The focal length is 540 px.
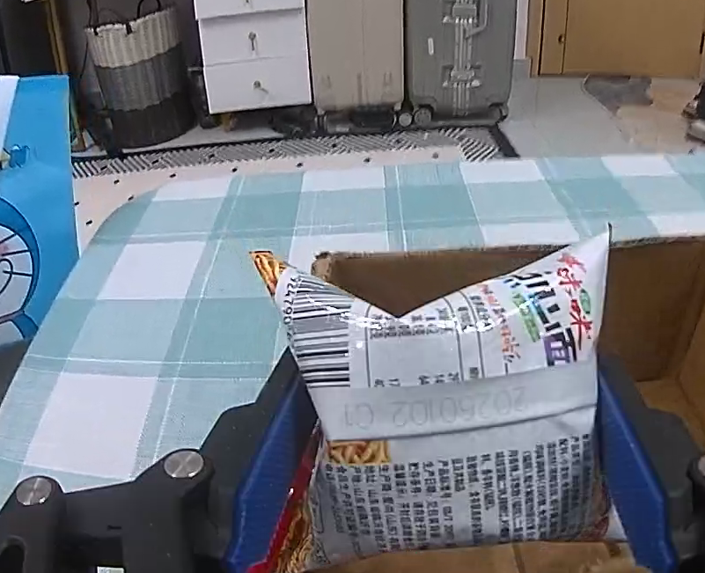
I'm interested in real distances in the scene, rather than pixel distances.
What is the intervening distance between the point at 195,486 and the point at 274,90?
1733 millimetres

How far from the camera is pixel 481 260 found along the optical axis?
0.23 m

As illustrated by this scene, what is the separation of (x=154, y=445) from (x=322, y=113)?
157.0 centimetres

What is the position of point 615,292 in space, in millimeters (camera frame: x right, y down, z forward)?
(122, 5, 233)

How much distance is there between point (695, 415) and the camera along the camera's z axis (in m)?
0.24

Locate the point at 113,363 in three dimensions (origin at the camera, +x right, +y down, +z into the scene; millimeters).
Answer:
(-161, 55, 336)

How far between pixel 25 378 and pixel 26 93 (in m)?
0.25

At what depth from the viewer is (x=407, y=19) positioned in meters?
1.53

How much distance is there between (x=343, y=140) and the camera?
167.2 centimetres

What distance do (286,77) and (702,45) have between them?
193.3 cm

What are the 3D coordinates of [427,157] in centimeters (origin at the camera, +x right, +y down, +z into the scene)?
(21.5, -37.5, 154.0)

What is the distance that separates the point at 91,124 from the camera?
1800 mm

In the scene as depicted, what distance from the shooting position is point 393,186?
0.49 metres

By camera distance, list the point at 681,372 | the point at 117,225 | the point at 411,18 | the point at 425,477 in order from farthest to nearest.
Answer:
the point at 411,18
the point at 117,225
the point at 681,372
the point at 425,477

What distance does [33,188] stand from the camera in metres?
0.44

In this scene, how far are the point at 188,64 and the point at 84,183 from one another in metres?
0.56

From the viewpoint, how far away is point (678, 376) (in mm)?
262

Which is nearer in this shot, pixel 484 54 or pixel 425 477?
pixel 425 477

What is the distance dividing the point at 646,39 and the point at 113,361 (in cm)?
245.9

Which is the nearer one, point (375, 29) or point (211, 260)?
point (211, 260)

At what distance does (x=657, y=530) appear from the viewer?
67mm

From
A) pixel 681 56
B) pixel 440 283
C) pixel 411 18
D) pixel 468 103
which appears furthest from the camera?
pixel 681 56

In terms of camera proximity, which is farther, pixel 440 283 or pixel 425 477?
pixel 440 283
